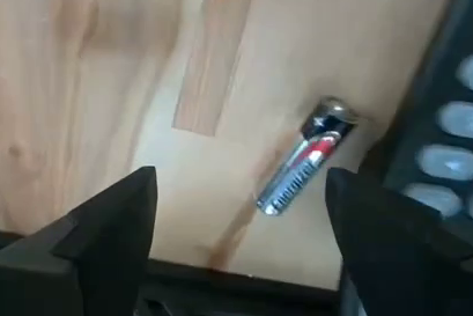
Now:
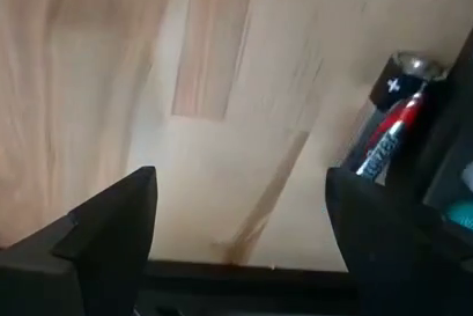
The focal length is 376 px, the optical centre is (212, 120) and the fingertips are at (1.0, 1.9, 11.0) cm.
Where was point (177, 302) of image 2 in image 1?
[163, 297]
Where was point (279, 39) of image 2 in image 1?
[261, 75]
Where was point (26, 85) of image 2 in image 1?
[58, 93]
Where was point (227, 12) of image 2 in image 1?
[222, 51]
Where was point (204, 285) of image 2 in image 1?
[188, 285]
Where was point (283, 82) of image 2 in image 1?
[265, 109]
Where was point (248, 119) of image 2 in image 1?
[234, 137]
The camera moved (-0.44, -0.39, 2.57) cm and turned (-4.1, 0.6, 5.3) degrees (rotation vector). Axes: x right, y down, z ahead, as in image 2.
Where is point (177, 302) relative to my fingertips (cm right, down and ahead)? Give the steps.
Match in image 1: (163, 297)
Lens distortion: small
Without the rotation = (163, 297) rotated by (4.1, -0.6, -5.3) degrees = (175, 269)
Shift in y = 269 - 302 = -33 px
Pixels from centre = 269 - 120 = 149 px
Depth = (focal length * move down - pixels from centre * move ahead) / shift = (376 * (-0.39) - 149 * 2.57) / (-33) = (-146.64 - 382.93) / (-33) = -529.57 / (-33) = 16.0 cm
Right of the camera = (x - centre x) * depth / focal length = (177 - 212) * 16.0 / 376 = -1.5 cm
Down from the camera = (y - centre y) * depth / focal length = (302 - 120) * 16.0 / 376 = 7.7 cm
Offset = (right, down, depth) - fingertips = (-1.5, 7.7, 16.0) - (1.0, 1.9, 11.0) = (-2.5, 5.8, 5.0) cm
Would the fingertips close on that exact spot? no
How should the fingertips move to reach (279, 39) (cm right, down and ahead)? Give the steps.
Match in image 1: (261, 75)
Lens distortion: small
Without the rotation = (261, 75) rotated by (4.1, -0.6, -5.3) degrees = (252, 43)
Shift in x = 252 - 279 = -27 px
Pixels from centre = 252 - 212 = 40 px
Depth = (focal length * move right - pixels from centre * move ahead) / shift = (376 * (-0.44) - 40 * 2.57) / (-27) = (-165.44 - 102.8) / (-27) = -268.24 / (-27) = 9.9 cm
Right of the camera = (x - centre x) * depth / focal length = (279 - 212) * 9.9 / 376 = 1.8 cm
Down from the camera = (y - centre y) * depth / focal length = (39 - 120) * 9.9 / 376 = -2.1 cm
Offset = (right, down, depth) - fingertips = (1.8, -2.1, 9.9) - (1.0, 1.9, 11.0) = (0.8, -4.0, -1.1) cm
Would the fingertips close on that exact spot? no
